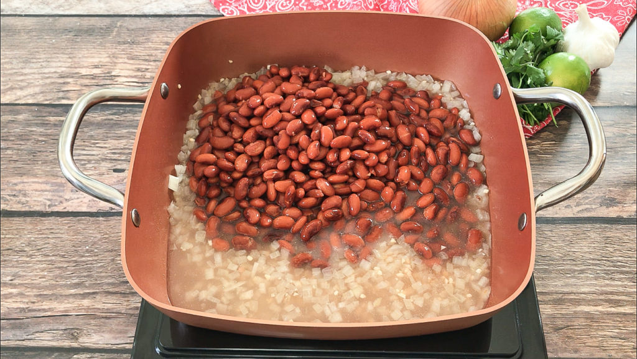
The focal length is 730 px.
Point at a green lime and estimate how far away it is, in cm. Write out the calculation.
Pixel: (535, 20)
Opposite edges: (511, 23), (559, 18)
Size in pixels = sqrt((559 - 511)^2 + (23 - 18)^2) = 48 px
Actual size ≈ 4.2 cm
Distance from the camera = focal length * actual size / size in pixels = 730 * 4.2 / 48 = 63.9 cm
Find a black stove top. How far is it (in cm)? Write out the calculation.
Pixel: (453, 344)
Opposite edges: (134, 344), (542, 338)
Size in pixels = sqrt((542 - 134)^2 + (344 - 338)^2) = 408 px
Actual size ≈ 28.9 cm
Distance from the camera = focal length * actual size / size in pixels = 730 * 28.9 / 408 = 51.7 cm
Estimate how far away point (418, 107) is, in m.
0.614
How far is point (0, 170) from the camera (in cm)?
64.1
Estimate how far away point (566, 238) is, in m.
0.594
